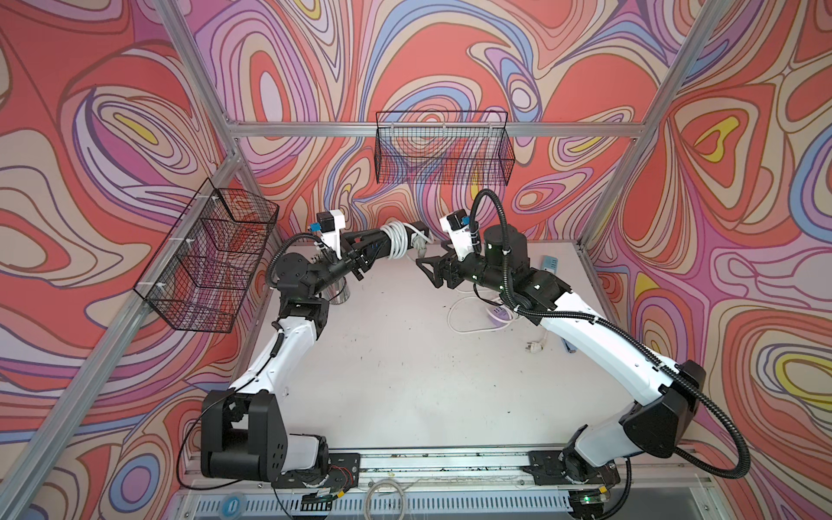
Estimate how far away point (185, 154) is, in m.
0.766
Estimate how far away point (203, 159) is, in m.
0.832
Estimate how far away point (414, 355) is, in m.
0.935
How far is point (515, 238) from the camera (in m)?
0.513
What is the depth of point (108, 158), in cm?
57.2
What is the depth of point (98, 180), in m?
0.554
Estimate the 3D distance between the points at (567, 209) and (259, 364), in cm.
110.0
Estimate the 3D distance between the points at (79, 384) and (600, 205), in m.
1.397
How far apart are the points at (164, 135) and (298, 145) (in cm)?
33.7
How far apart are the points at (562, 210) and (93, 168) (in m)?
1.256
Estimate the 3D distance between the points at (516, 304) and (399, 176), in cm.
68.7
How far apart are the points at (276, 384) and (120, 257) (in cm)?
42.3
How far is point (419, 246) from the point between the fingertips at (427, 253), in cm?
2.5
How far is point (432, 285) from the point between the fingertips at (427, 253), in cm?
8.7
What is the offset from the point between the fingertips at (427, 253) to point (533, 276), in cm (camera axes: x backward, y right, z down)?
14.3, 18.2, 5.0
